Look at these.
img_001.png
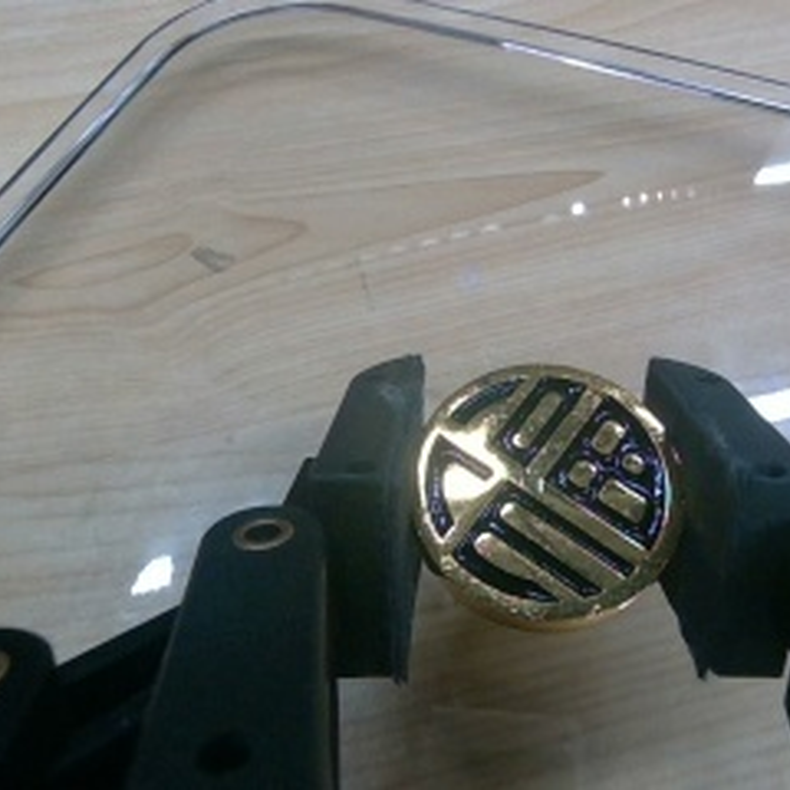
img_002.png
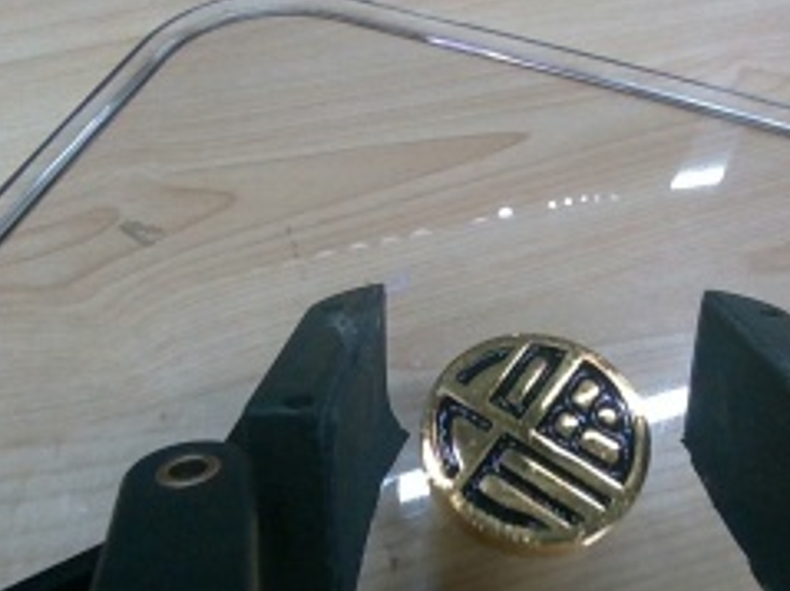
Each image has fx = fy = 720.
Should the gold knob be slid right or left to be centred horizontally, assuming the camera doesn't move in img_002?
Left

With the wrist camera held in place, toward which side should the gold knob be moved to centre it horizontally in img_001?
Left

